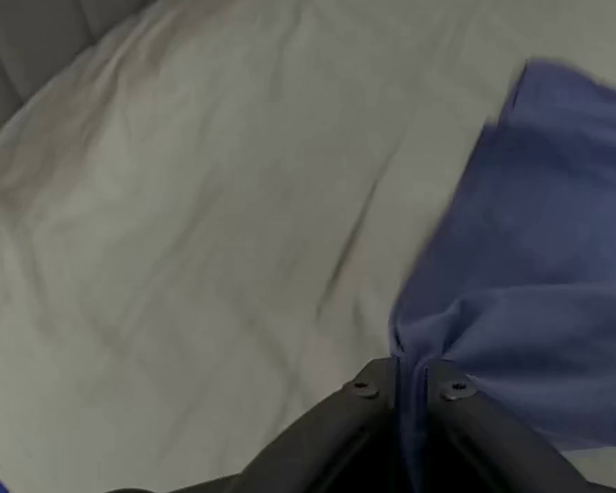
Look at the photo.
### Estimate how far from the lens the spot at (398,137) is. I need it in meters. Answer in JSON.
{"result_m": 0.315}

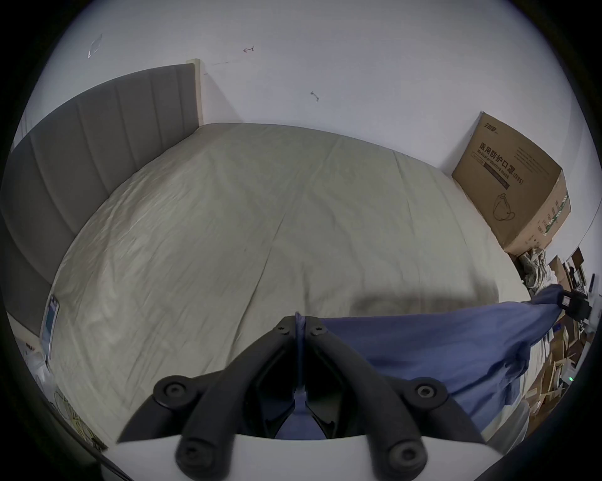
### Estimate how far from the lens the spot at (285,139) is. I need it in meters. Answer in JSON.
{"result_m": 0.614}

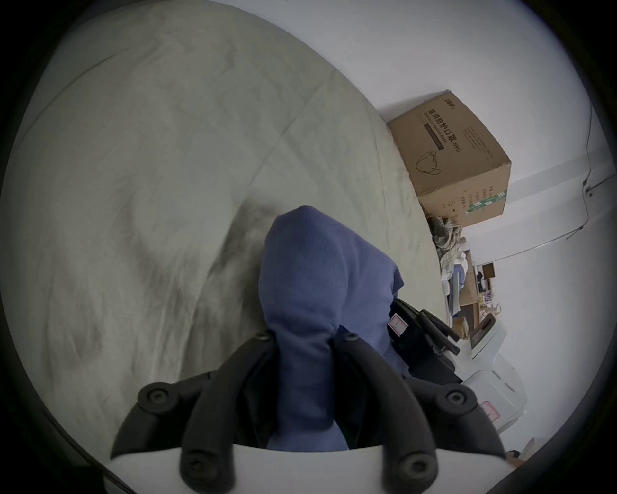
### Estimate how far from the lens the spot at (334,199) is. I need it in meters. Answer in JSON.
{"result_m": 0.191}

